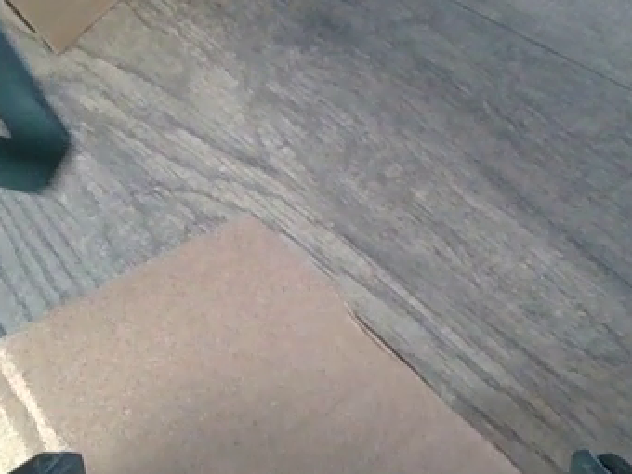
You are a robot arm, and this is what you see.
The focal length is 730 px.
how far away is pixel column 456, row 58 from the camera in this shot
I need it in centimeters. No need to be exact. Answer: Estimated at 37 centimeters.
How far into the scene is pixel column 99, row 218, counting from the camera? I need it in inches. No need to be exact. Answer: 15 inches or so.
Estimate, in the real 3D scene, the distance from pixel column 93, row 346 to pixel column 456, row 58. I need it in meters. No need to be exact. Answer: Close to 0.30 meters.
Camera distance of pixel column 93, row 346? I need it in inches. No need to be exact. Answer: Roughly 5 inches.
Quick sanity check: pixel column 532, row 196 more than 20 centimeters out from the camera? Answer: Yes
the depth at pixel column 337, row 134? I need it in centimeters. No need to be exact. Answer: Roughly 37 centimeters from the viewpoint.
